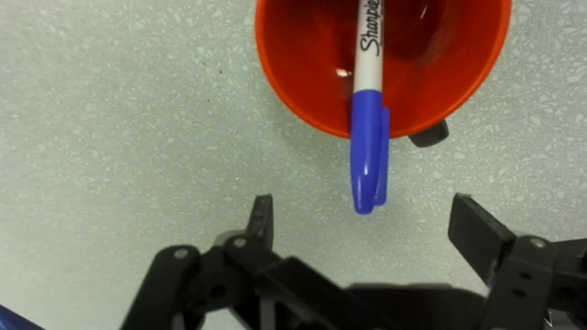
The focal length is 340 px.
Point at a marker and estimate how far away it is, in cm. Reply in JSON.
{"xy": [369, 120], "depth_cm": 13.6}
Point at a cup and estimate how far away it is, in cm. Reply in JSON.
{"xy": [443, 33], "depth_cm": 16.2}
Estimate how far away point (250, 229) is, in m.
0.13
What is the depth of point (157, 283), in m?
0.10
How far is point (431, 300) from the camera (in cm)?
9.0
